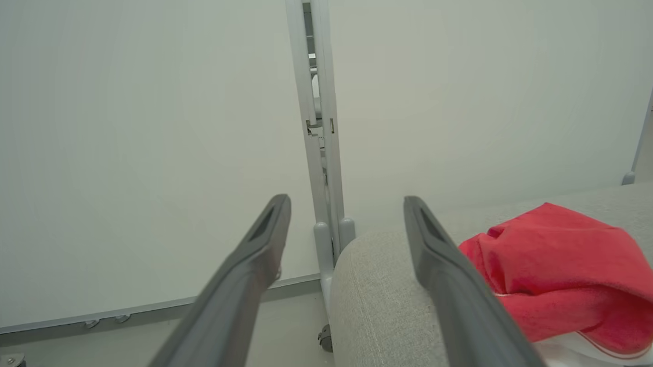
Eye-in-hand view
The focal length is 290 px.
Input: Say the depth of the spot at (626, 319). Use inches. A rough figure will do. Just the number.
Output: 7
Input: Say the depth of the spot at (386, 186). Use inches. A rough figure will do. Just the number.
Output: 29
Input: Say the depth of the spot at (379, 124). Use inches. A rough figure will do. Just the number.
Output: 27
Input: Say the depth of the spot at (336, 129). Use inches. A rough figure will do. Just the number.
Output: 26
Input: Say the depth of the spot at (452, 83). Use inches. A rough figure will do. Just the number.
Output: 26
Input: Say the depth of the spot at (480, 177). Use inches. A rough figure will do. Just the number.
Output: 30
